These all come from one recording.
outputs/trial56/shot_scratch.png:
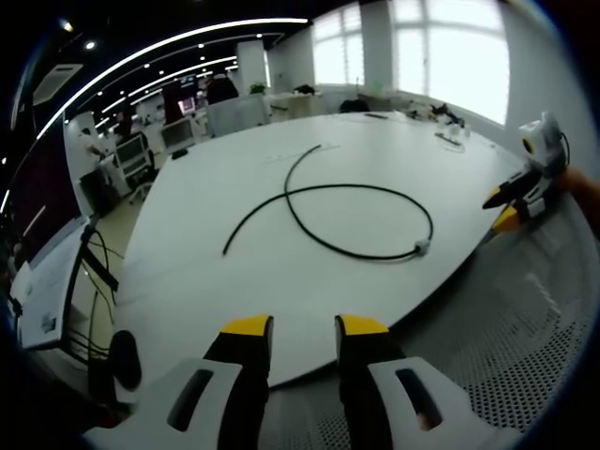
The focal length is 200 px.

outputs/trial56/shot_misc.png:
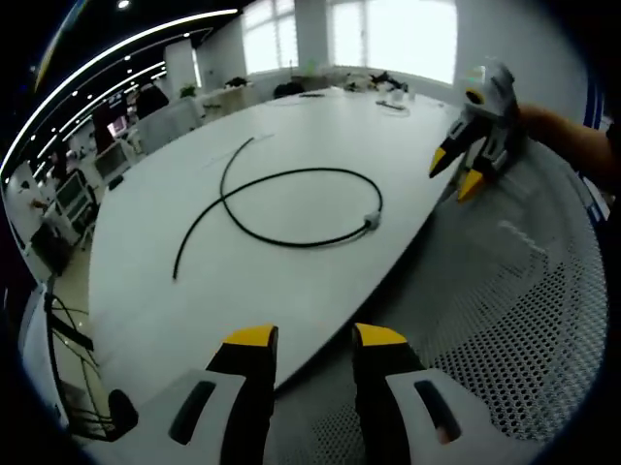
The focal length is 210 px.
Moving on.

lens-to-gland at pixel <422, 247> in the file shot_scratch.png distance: 29.3 centimetres
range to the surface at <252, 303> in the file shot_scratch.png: 26.6 centimetres
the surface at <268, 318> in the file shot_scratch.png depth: 9.7 centimetres
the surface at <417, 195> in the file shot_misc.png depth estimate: 39.1 centimetres
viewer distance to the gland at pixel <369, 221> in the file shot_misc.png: 32.5 centimetres
